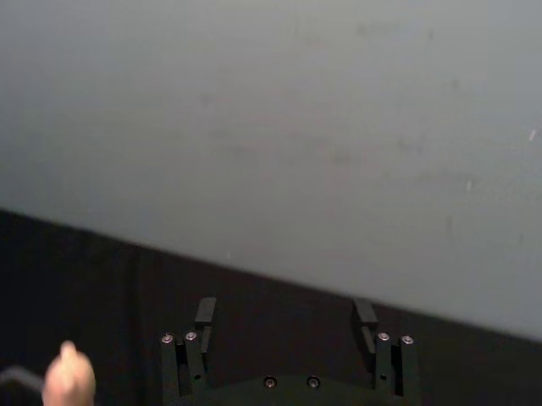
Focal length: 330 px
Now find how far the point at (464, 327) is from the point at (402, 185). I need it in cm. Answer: 16.5 centimetres.
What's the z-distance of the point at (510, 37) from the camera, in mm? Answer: 257 millimetres.
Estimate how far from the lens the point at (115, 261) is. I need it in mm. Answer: 459 millimetres.
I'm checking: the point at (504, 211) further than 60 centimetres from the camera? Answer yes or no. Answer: No.
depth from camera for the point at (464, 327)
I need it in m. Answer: 0.347 metres.
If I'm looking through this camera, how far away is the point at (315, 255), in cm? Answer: 40.6 centimetres.
